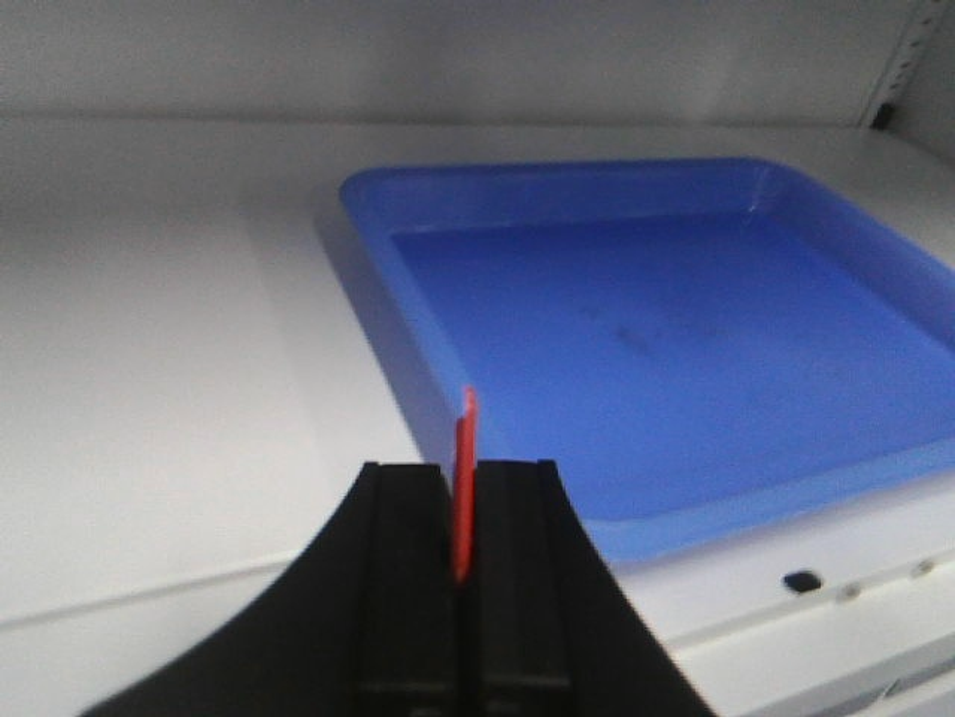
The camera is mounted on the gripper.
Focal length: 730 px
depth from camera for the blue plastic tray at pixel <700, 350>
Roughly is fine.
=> 0.37 meters
